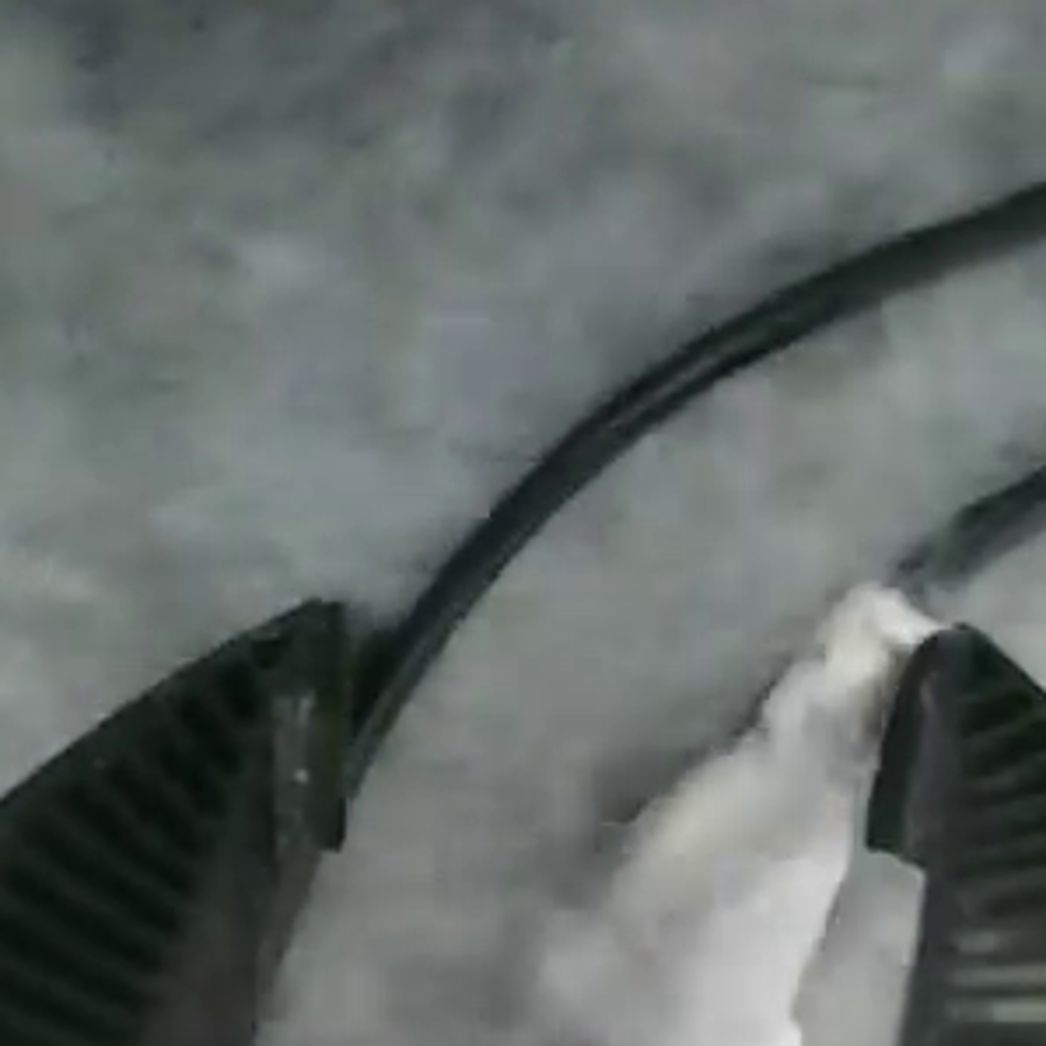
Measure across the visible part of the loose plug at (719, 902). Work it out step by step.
Real size ≈ 1.9 cm
Edges: (629, 825), (802, 973)
Apparent size = √((802 − 629)² + (973 − 825)²) = 228 px
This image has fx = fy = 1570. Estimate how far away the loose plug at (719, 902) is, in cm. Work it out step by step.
Distance = focal length × real size / apparent size = 1570 × 1.9 / 228 = 13.1 cm
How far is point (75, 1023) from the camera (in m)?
0.09
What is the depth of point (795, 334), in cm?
10.8
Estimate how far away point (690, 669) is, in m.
0.12
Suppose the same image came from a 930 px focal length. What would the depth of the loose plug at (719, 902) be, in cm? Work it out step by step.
Distance = focal length × real size / apparent size = 930 × 1.9 / 228 = 7.8 cm
